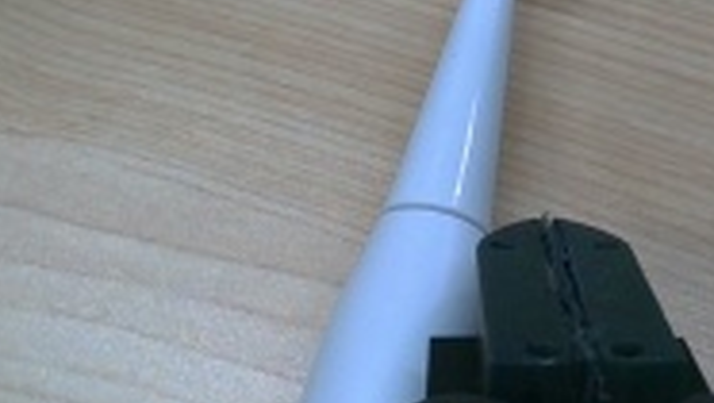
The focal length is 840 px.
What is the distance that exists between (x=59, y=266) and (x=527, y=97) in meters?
0.081

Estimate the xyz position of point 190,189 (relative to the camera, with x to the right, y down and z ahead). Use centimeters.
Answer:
(-2.7, -0.2, 14.3)

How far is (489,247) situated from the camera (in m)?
0.094

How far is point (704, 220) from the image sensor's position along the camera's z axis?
125 millimetres

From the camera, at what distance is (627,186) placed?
0.130 meters

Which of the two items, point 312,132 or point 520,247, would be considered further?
point 312,132

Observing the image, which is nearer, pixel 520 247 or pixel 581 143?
pixel 520 247

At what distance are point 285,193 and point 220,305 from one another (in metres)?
0.021

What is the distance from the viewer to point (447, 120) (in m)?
0.115

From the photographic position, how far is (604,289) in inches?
3.27

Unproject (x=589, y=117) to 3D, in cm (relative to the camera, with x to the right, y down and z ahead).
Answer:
(3.9, -1.4, 13.7)

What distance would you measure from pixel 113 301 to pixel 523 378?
8.1cm

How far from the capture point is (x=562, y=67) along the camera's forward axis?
14.3 centimetres

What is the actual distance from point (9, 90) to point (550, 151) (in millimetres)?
97

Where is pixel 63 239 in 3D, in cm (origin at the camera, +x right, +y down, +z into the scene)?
(-4.7, 0.6, 14.3)

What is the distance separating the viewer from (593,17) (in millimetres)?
147

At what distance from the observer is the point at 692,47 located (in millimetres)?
140

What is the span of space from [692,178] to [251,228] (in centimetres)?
7.1

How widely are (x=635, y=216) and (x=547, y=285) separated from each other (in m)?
0.048

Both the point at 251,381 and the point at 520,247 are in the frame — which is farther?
the point at 251,381

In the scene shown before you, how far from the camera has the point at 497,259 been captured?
0.091 metres
